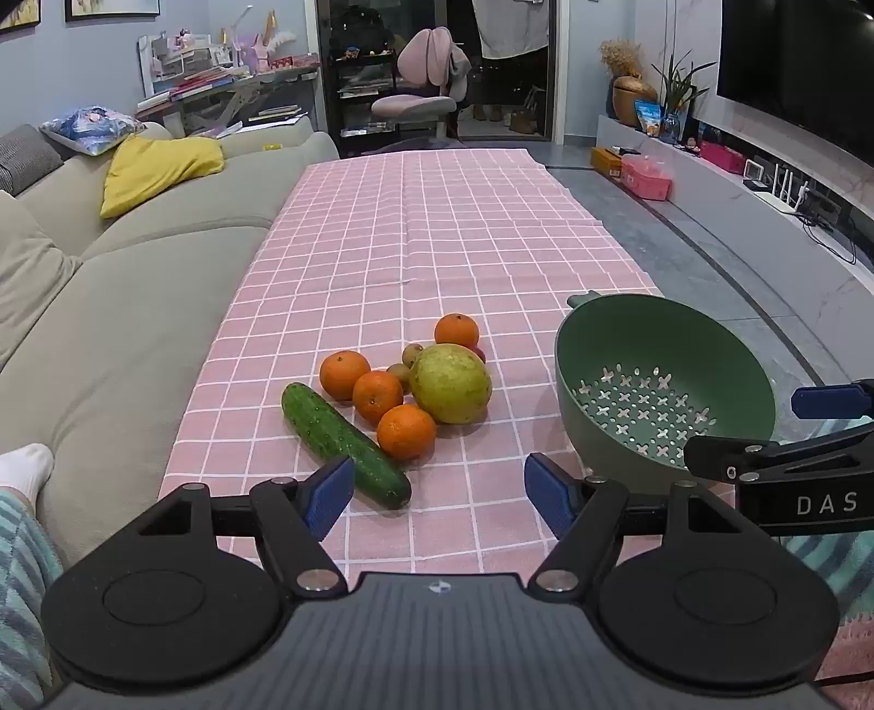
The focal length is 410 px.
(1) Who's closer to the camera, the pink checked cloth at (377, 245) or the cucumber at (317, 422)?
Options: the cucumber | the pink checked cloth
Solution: the cucumber
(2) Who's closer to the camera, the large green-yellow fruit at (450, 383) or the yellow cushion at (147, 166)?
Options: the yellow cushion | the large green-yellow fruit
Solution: the large green-yellow fruit
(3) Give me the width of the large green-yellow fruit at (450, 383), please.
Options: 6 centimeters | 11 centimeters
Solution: 6 centimeters
